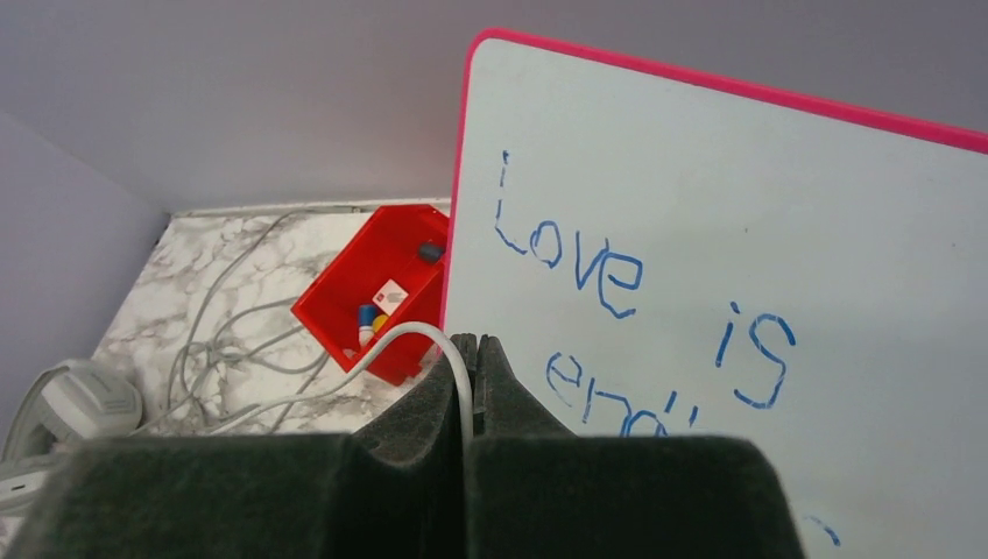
- does the red box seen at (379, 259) fall within 0.28 meters of gripper tips
Reply YES or NO.
- NO
